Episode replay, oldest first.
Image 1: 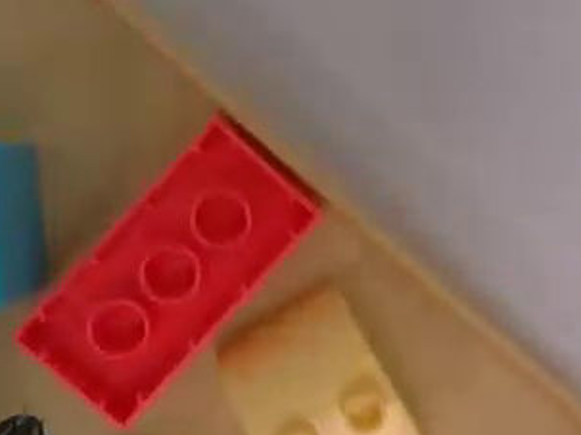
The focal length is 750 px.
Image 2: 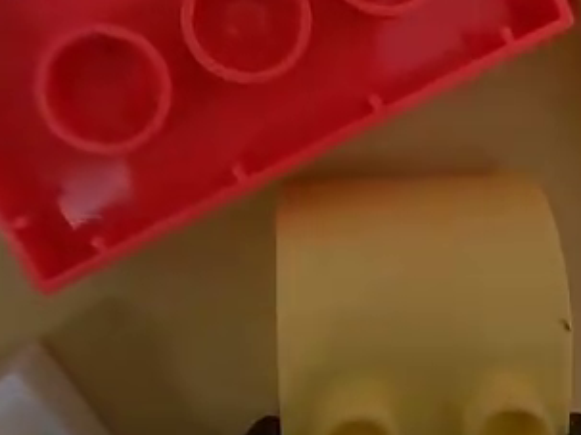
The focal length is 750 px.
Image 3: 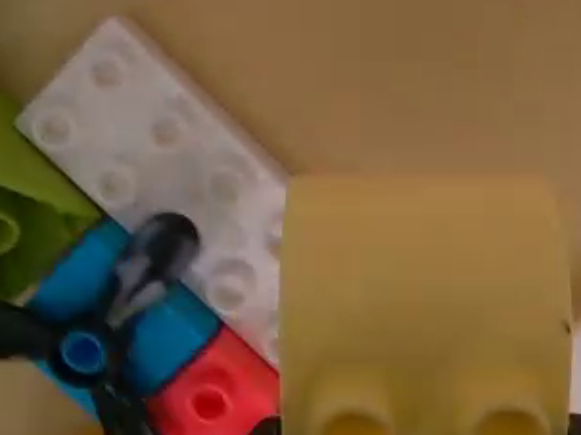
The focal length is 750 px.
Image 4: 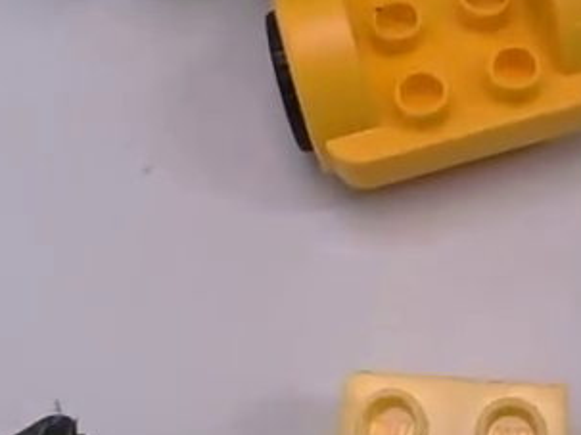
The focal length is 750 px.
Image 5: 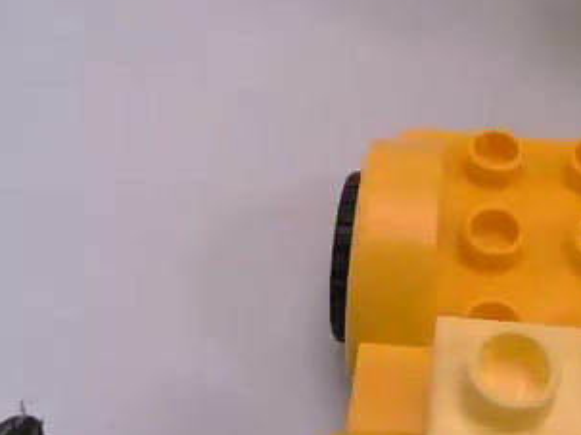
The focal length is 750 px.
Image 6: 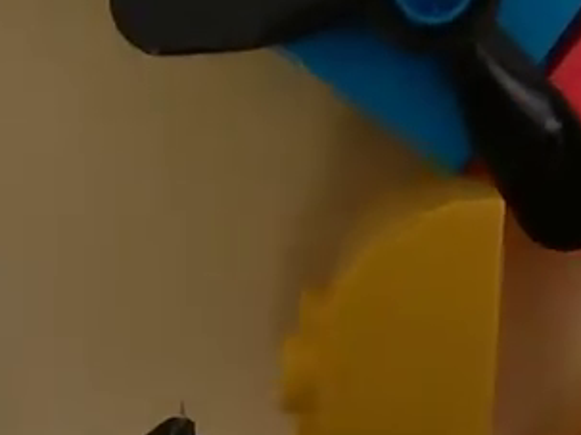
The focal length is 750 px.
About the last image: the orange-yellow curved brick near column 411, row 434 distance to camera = 8.5 cm
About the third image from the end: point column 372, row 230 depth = 13.7 cm
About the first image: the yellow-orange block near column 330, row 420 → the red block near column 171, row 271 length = 5.0 cm
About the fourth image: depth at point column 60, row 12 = 17.5 cm
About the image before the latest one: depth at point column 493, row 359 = 7.8 cm
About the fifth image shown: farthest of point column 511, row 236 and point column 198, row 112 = Point column 198, row 112
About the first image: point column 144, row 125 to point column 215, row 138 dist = 1.9 cm
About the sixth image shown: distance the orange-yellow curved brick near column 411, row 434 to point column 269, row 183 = 4.4 cm
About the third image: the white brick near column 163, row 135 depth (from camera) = 15.9 cm
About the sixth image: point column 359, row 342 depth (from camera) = 8.4 cm
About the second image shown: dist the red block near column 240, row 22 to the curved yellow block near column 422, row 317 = 3.8 cm
